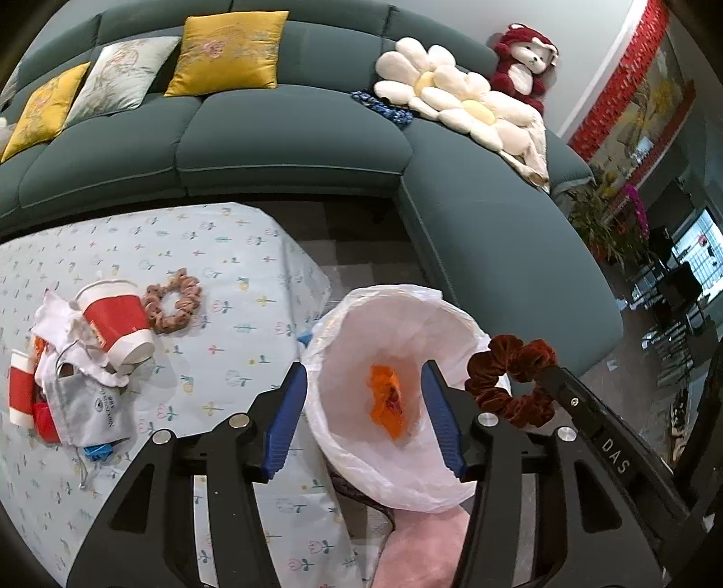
### How far back from the lens is the spot at (585, 371)? Reply in plain English.
Measured from the camera, the spot at (585, 371) is 551 millimeters away.

### Say the depth of the spot at (348, 250). Reply in plain English.
The z-distance from the camera to the spot at (348, 250) is 1002 millimeters.

### Give the depth of the spot at (440, 424) relative to the camera. Reply in plain English.
Looking through the camera, the spot at (440, 424) is about 91 millimeters away.

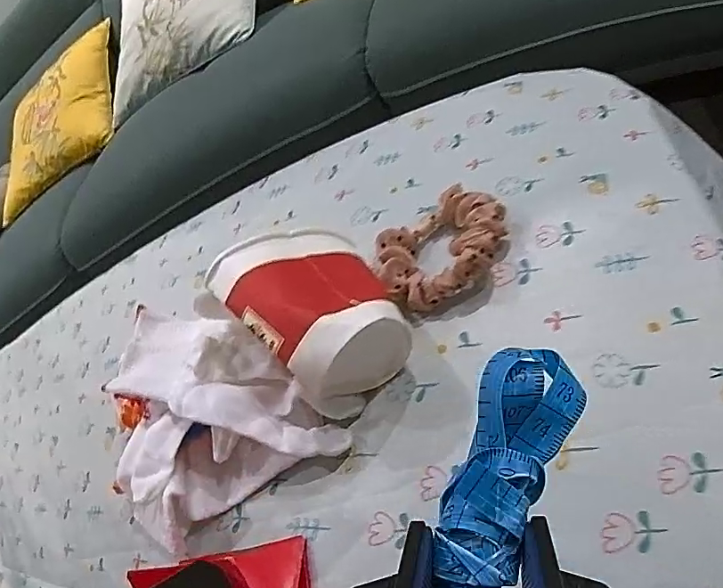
### How far back from the lens is the spot at (467, 563)? Reply in plain English.
Measured from the camera, the spot at (467, 563) is 98 millimeters away.

### Say the depth of the spot at (536, 243). Reply in plain English.
The z-distance from the camera to the spot at (536, 243) is 268 millimeters.

### Give the depth of the spot at (535, 305) relative to the camera. Reply in plain English.
Looking through the camera, the spot at (535, 305) is about 245 millimeters away.

